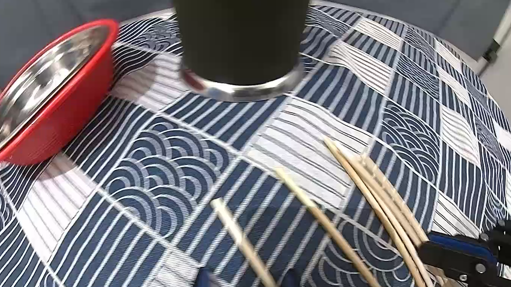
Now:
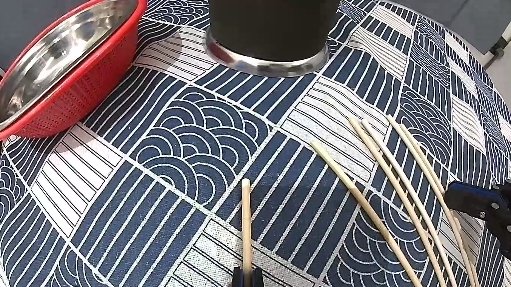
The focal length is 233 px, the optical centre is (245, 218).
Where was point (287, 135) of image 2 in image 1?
[251, 164]
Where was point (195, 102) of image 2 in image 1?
[162, 132]
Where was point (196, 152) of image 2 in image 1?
[159, 184]
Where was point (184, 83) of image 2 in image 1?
[153, 113]
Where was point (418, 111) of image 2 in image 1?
[402, 126]
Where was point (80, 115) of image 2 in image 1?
[62, 144]
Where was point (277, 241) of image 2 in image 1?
[234, 275]
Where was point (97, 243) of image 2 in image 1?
[71, 269]
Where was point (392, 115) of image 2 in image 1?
[372, 133]
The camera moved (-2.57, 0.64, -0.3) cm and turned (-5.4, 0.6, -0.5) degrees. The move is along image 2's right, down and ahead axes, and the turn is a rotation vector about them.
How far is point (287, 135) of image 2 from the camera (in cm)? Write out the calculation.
Match in image 1: (251, 164)
Lens distortion: small
Corrected for the turn = (251, 164) rotated by (5.4, -0.6, 0.5) degrees = (249, 140)
Parallax in x = 249 - 287 = -38 px
Pixels from centre = 249 - 245 = 4 px
Depth = (focal length * move right - pixels from centre * move ahead) / parallax = (233 * (-2.57) - 4 * (-0.3)) / (-38) = (-598.81 - (-1.2)) / (-38) = -597.61 / (-38) = 15.7 cm
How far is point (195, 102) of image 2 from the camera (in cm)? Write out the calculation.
Match in image 1: (162, 132)
Lens distortion: too large to triangulate
Depth ~ 15.2 cm
